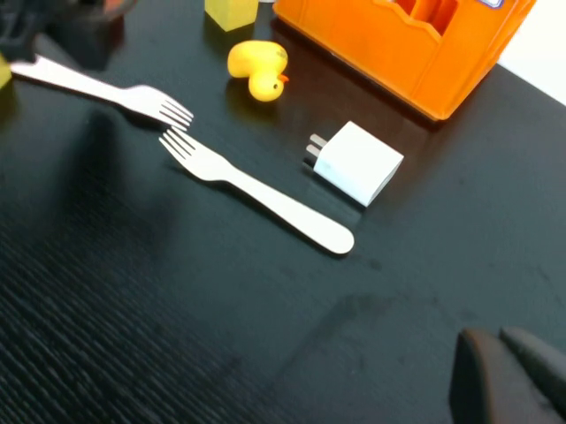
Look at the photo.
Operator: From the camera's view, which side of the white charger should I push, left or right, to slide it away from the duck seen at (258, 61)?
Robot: left
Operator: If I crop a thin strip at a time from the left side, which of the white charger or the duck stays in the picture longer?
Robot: the white charger
